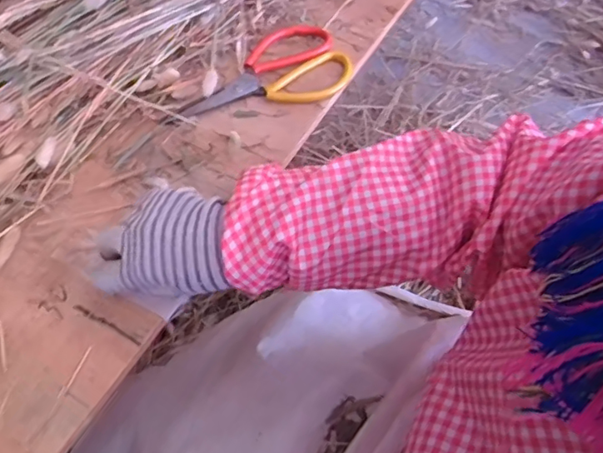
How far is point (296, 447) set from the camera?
477 millimetres

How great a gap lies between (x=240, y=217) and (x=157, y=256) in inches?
2.48

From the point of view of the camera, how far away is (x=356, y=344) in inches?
24.87

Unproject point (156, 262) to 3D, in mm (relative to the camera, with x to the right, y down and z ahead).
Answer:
(-101, 25, 383)

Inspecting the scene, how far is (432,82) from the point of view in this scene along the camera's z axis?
1.291m

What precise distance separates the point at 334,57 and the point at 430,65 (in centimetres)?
86.8

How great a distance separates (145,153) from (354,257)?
231 millimetres

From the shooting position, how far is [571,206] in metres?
0.312

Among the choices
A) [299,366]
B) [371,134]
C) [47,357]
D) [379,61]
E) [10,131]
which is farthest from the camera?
[379,61]

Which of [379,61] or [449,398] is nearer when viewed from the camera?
[449,398]

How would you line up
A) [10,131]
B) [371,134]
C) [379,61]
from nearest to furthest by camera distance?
[10,131], [371,134], [379,61]

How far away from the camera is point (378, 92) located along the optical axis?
4.350 ft

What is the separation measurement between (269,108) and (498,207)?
25.5cm

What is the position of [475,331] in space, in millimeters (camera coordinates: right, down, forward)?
(116, 70, 366)

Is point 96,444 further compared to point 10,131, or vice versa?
point 96,444

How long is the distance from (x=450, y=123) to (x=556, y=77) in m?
0.386

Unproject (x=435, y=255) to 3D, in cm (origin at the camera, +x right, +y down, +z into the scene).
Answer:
(9.9, 2.1, 40.6)

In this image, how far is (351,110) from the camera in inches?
49.25

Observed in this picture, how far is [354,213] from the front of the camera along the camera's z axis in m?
0.387

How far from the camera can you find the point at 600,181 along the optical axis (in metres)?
0.299

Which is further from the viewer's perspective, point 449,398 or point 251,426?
point 251,426

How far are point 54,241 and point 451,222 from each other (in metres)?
0.320

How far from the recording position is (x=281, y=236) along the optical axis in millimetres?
369
